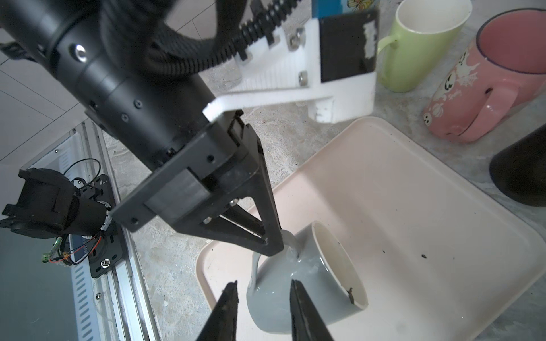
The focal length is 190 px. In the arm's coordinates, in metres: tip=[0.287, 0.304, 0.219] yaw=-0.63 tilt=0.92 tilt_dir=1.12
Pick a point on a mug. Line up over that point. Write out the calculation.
Mug: pixel (315, 262)
Where the gripper would land: (282, 286)
Error right in the image ~ 0.030 m
Error up in the image ~ 0.017 m
Image right, in the arm's axes = (cos(yaw), sin(yaw)) = (cos(-0.63), sin(-0.63)) = (0.808, -0.589)
Image up, in the arm's axes = (-sin(yaw), cos(yaw)) = (0.589, 0.808)
Move = error right * image right + error up * image up = 0.030 * (0.808, -0.589) + 0.017 * (0.589, 0.808) = (0.034, -0.004) m
Target = tip + move = (0.287, 0.304) + (0.034, -0.004) = (0.321, 0.300) m
Distance to move = sqrt(0.034**2 + (-0.004)**2) = 0.034 m
Lined up before the move (within 0.02 m)? 0.034 >= 0.02, so no
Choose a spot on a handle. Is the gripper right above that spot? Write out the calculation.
Handle: pixel (289, 239)
Where the gripper would land: (282, 286)
Error right in the image ~ 0.010 m
Error up in the image ~ 0.032 m
Image right, in the arm's axes = (cos(yaw), sin(yaw)) = (cos(-0.63), sin(-0.63)) = (0.808, -0.589)
Image up, in the arm's axes = (-sin(yaw), cos(yaw)) = (0.589, 0.808)
Move = error right * image right + error up * image up = 0.010 * (0.808, -0.589) + 0.032 * (0.589, 0.808) = (0.027, 0.020) m
Target = tip + move = (0.287, 0.304) + (0.027, 0.020) = (0.314, 0.324) m
Distance to move = sqrt(0.027**2 + 0.020**2) = 0.034 m
Lined up (within 0.02 m)? 0.034 >= 0.02, so no
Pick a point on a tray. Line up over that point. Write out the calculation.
Tray: pixel (448, 257)
Where the gripper would land: (282, 286)
Error right in the image ~ 0.197 m
Error up in the image ~ 0.027 m
Image right, in the arm's axes = (cos(yaw), sin(yaw)) = (cos(-0.63), sin(-0.63)) = (0.808, -0.589)
Image up, in the arm's axes = (-sin(yaw), cos(yaw)) = (0.589, 0.808)
Move = error right * image right + error up * image up = 0.197 * (0.808, -0.589) + 0.027 * (0.589, 0.808) = (0.175, -0.094) m
Target = tip + move = (0.287, 0.304) + (0.175, -0.094) = (0.462, 0.210) m
Distance to move = sqrt(0.175**2 + (-0.094)**2) = 0.199 m
Lined up before the move (within 0.02 m)? 0.199 >= 0.02, so no
